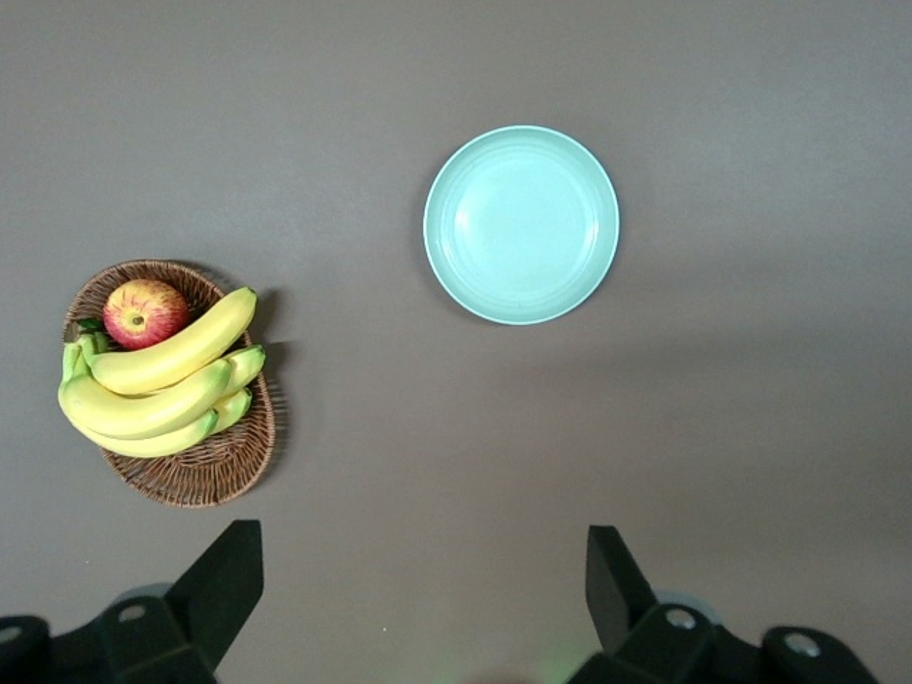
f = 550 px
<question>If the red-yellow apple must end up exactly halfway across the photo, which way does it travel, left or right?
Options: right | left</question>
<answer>right</answer>
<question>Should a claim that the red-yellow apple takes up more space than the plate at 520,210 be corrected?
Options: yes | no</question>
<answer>yes</answer>
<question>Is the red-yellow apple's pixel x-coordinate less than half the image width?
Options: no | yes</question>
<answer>yes</answer>
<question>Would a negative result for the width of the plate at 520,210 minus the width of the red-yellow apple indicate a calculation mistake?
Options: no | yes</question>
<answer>yes</answer>
